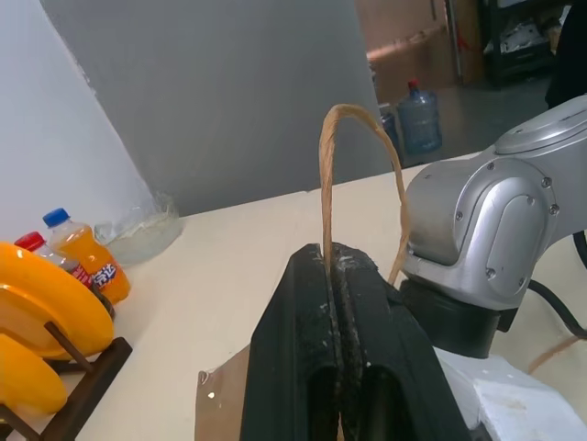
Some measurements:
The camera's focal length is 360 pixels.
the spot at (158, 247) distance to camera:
654mm
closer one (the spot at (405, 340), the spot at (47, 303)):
The spot at (405, 340)
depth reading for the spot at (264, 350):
64mm
